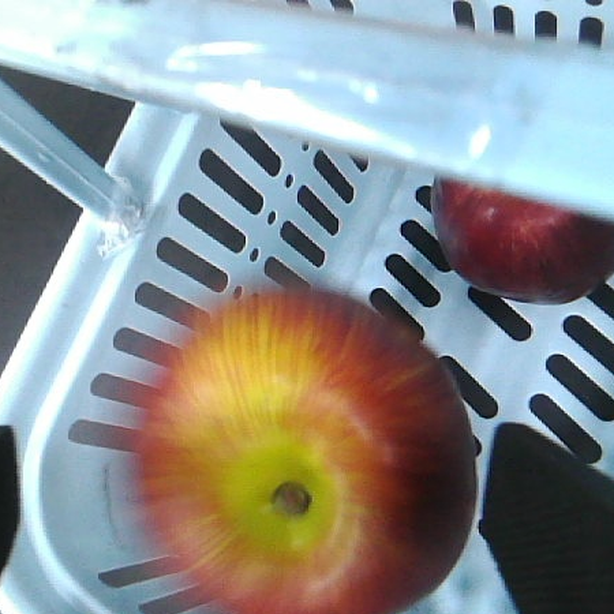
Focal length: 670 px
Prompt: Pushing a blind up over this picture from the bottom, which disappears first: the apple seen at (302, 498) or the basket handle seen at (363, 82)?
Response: the apple

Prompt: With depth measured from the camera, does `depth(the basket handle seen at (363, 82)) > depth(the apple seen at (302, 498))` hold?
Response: no

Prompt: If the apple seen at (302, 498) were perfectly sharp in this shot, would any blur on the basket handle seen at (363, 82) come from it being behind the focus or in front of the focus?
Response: in front of the focus

